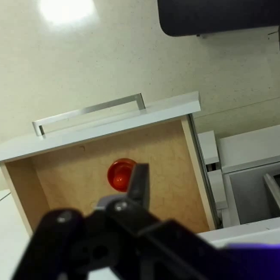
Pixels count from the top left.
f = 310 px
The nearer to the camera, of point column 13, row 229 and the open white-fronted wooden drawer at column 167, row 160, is the open white-fronted wooden drawer at column 167, row 160.
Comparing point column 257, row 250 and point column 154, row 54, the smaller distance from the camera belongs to point column 257, row 250.
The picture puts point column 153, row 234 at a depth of 3.6 inches.
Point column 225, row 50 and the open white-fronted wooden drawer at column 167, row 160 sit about 32.7 inches from each other.
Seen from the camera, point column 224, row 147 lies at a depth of 46.5 inches.
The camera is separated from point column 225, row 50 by 52.6 inches.
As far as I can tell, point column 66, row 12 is 56.2 inches from the camera.
